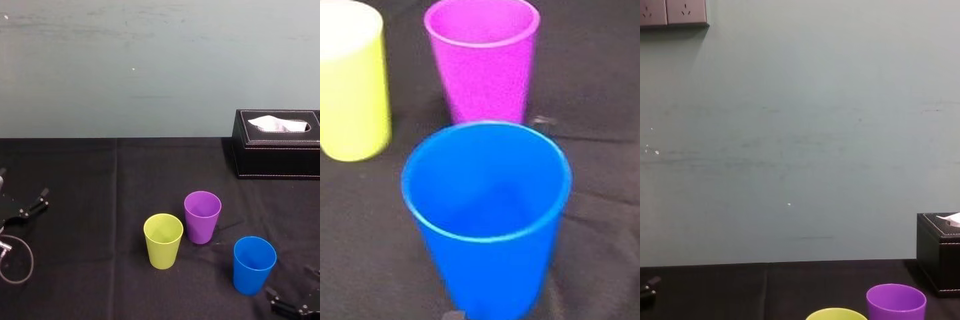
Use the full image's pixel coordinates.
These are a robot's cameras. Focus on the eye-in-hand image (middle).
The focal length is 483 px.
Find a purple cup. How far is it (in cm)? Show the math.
Position in the image: (483, 58)
Opposite edges: (435, 57), (533, 57)
Span in pixels = 533 − 435 = 98 px
Actual span ≈ 5.5 cm
Depth = focal length × actual span / span in pixels = 483 × 5.5 / 98 = 27.1 cm
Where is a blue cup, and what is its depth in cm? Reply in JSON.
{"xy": [486, 224], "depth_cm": 24.7}
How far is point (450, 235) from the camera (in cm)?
16.5
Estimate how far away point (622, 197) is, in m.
0.29
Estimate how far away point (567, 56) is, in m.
0.40
